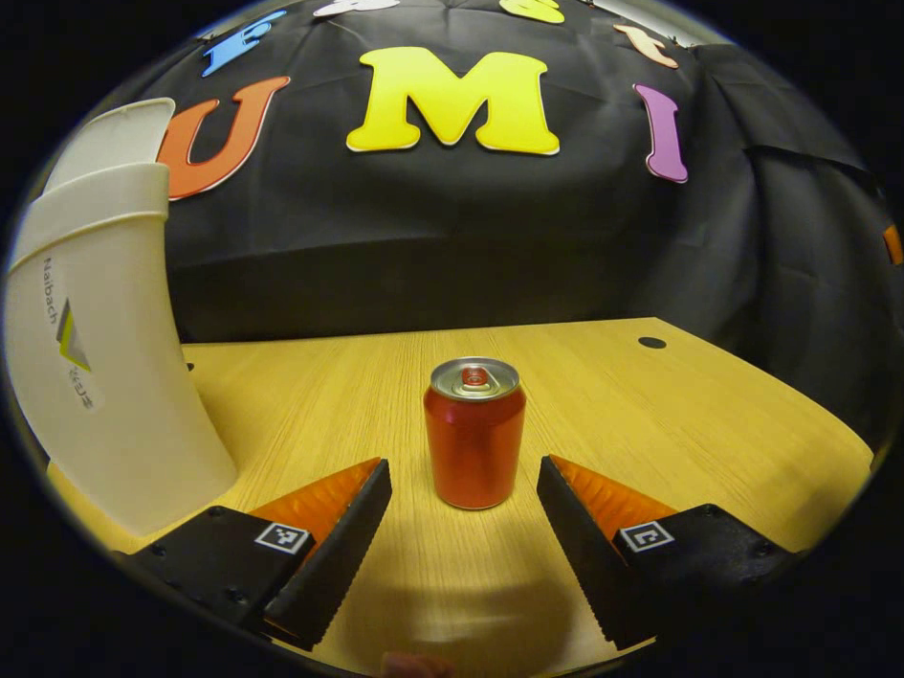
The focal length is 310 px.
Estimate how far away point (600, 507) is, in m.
0.09
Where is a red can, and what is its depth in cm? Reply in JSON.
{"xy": [474, 401], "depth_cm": 15.8}
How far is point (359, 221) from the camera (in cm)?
42.7
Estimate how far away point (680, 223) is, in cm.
52.4
